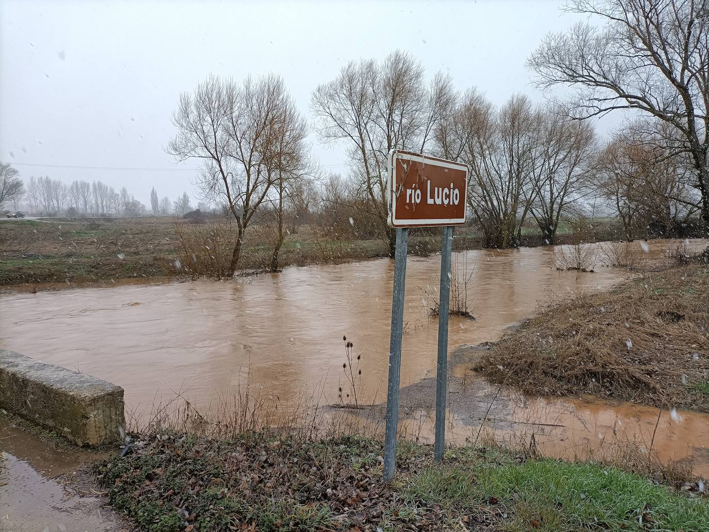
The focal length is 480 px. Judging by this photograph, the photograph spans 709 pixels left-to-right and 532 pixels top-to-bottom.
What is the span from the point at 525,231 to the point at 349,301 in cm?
3423

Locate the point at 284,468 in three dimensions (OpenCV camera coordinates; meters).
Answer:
(-0.52, 1.48, 3.52)

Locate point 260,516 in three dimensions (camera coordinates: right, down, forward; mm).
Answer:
(-553, 1476, 2838)

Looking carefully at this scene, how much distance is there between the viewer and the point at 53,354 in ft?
31.4

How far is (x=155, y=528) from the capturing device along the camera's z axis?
9.31 feet

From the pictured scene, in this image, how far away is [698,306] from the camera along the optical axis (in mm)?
9078

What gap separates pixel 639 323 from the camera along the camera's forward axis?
8.62 meters

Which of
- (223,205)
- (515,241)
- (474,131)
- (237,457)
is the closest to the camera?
(237,457)

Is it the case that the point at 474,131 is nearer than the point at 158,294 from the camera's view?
No

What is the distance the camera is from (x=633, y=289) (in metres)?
12.3

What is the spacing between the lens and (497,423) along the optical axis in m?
5.93

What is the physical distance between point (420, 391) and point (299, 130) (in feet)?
54.0

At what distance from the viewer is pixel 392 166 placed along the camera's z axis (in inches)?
106

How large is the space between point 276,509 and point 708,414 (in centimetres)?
561

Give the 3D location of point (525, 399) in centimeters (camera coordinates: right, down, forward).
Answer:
(241, 188, 678)

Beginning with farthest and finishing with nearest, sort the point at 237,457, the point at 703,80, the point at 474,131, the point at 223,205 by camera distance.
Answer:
1. the point at 474,131
2. the point at 223,205
3. the point at 703,80
4. the point at 237,457

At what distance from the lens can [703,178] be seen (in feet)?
53.8

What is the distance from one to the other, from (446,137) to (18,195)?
111 feet

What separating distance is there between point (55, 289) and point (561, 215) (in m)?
35.9

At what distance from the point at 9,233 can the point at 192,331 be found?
19.6 metres

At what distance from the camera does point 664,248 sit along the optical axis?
27.5 metres

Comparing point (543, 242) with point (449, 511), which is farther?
point (543, 242)
